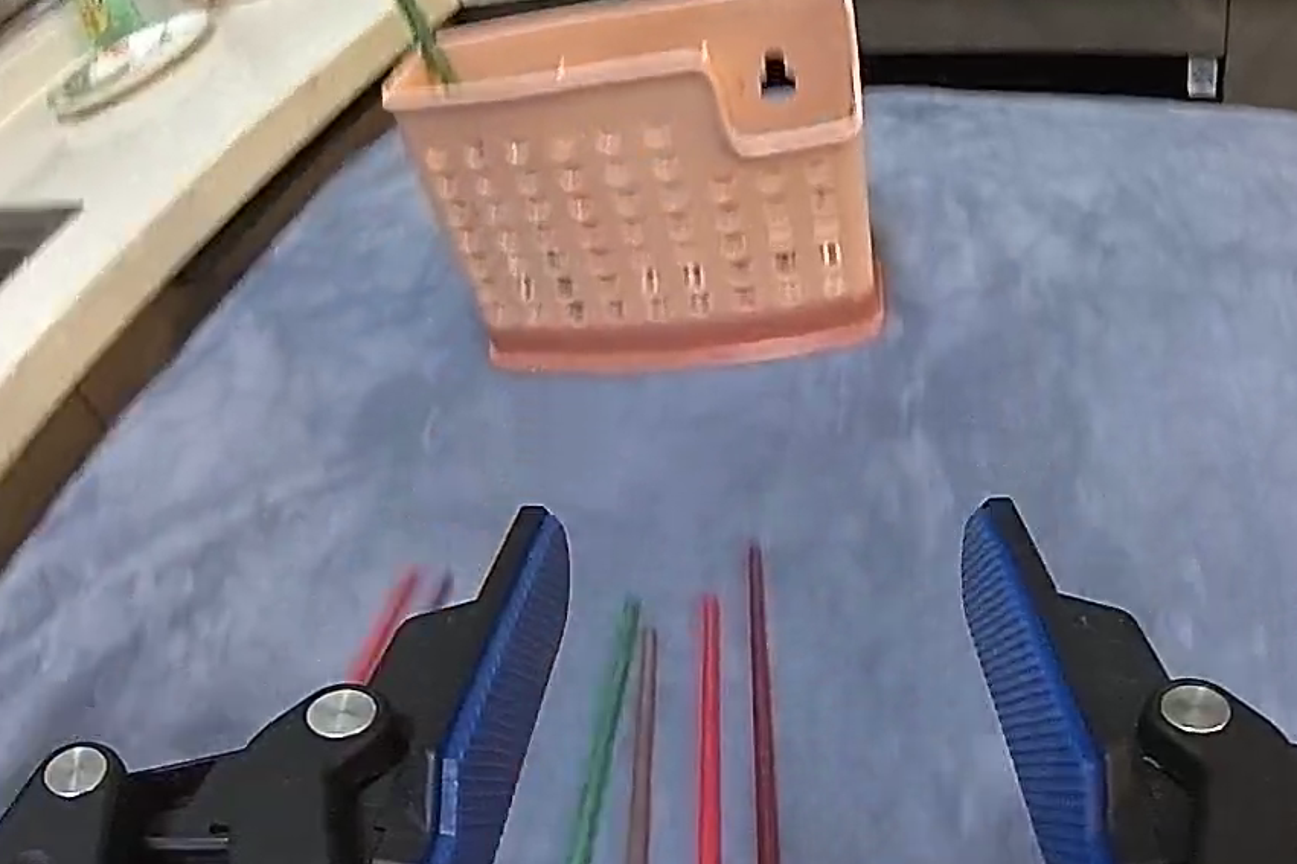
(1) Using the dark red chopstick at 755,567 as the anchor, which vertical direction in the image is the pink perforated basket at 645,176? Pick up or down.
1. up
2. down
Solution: 1
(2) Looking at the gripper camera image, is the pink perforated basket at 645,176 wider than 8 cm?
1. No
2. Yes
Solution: 2
